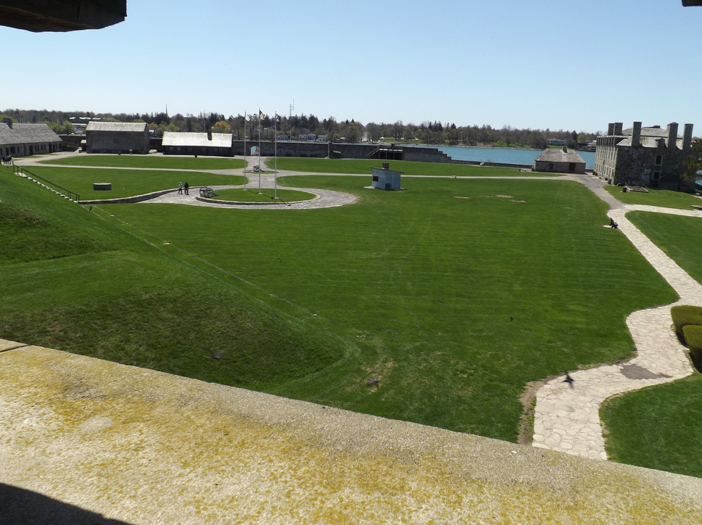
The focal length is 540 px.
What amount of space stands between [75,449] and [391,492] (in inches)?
91.9

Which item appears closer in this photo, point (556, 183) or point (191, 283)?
point (191, 283)

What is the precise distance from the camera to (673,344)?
18734 millimetres

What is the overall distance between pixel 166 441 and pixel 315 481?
1.22 m

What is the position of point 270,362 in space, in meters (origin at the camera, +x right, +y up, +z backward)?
(-2.30, -2.88, -15.54)

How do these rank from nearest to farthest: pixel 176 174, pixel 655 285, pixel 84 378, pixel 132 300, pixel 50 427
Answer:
pixel 50 427 → pixel 84 378 → pixel 132 300 → pixel 655 285 → pixel 176 174

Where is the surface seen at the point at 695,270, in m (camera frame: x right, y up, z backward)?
(18.89, -0.46, -29.19)

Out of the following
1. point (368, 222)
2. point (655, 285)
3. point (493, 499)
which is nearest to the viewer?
point (493, 499)

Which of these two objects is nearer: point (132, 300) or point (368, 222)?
point (132, 300)

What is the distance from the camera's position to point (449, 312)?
68.7 feet

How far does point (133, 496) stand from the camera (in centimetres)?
357

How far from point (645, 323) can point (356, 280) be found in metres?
12.0

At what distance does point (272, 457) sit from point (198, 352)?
11.8 m

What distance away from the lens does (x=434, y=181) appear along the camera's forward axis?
71.2m

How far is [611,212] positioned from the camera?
48.9m

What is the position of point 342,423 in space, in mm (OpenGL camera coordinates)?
(-68, -1340, -4489)

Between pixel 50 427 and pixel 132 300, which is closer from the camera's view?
pixel 50 427

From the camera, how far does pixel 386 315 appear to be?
66.7 feet

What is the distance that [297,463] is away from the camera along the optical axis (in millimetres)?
3883

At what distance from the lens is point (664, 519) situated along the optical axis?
338 centimetres

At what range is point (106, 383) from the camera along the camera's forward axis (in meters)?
5.01

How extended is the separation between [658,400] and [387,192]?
4518 cm

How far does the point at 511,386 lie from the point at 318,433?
1232 cm
